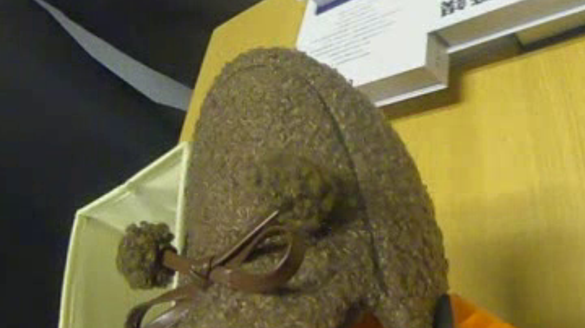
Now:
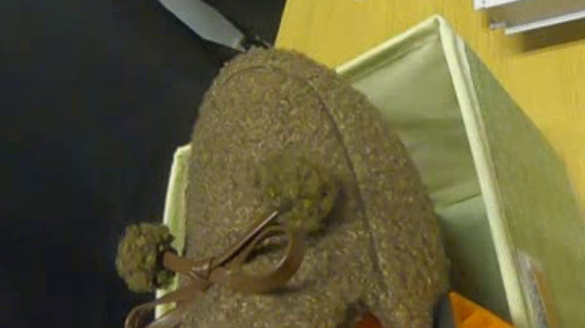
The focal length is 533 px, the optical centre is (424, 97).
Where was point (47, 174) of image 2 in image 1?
[21, 221]
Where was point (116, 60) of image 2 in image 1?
[72, 126]
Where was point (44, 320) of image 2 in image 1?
out of view
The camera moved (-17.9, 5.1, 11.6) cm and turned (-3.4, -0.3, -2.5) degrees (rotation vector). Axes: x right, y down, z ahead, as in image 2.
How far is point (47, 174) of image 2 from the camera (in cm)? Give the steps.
Match in image 1: (21, 221)
Lens distortion: too large to triangulate
Estimated depth: about 61.8 cm
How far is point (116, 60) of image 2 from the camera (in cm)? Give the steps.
Match in image 1: (72, 126)
Lens distortion: too large to triangulate
Estimated depth: about 75.5 cm
